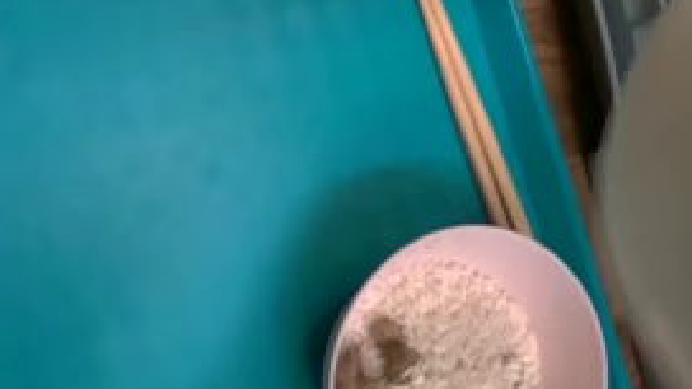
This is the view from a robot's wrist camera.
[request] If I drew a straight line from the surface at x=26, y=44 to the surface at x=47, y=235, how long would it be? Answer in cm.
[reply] 7.0 cm
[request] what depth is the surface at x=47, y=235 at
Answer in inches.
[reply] 12.6 in
